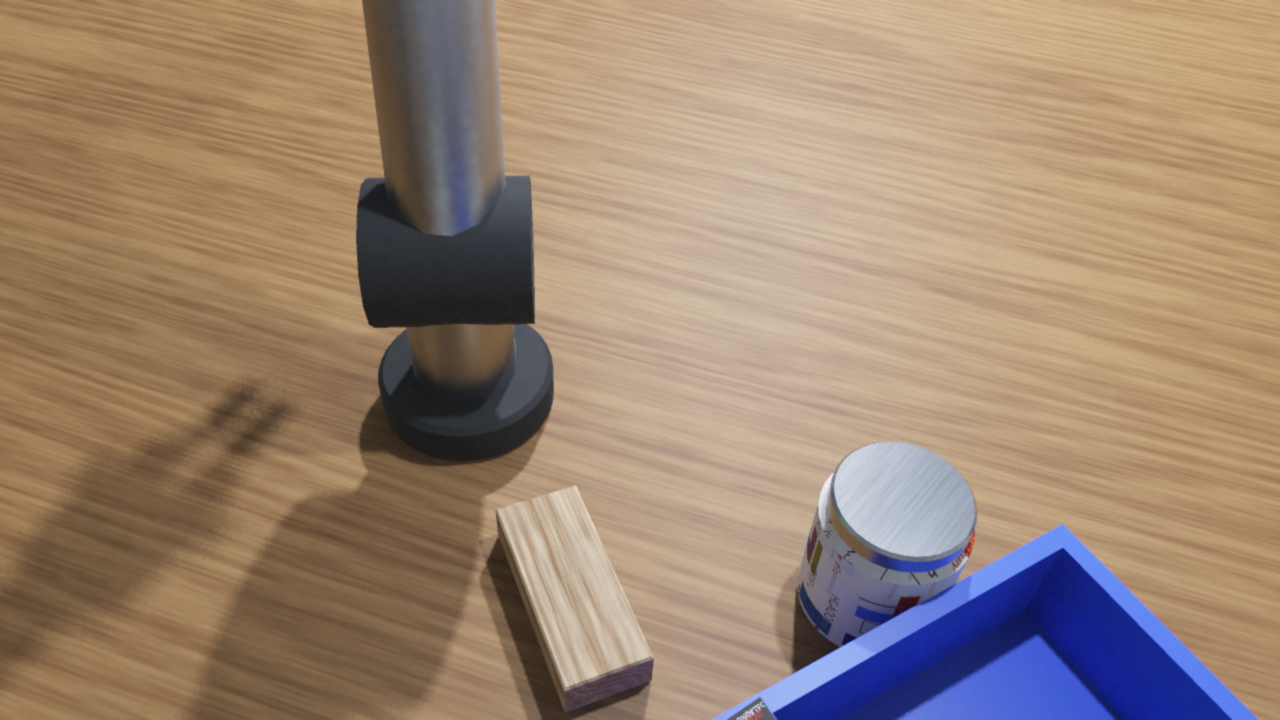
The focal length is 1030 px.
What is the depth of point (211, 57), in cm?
106.0
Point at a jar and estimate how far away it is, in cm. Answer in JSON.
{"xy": [884, 538], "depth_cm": 55.8}
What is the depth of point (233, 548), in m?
0.663
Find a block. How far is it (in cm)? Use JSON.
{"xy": [573, 599], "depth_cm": 61.3}
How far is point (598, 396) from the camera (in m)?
0.764
